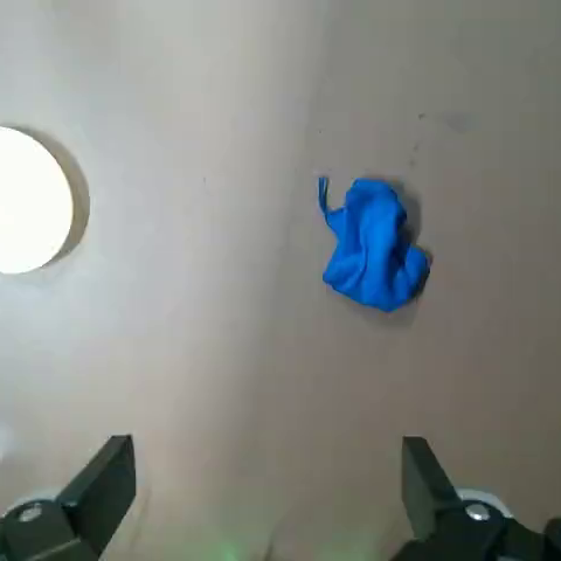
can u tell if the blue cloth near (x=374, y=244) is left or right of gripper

right

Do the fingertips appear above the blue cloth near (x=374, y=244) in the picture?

no

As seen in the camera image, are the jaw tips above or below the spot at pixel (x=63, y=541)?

above

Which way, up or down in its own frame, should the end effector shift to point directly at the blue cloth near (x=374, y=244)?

up

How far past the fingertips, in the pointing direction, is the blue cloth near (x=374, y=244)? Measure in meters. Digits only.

0.393

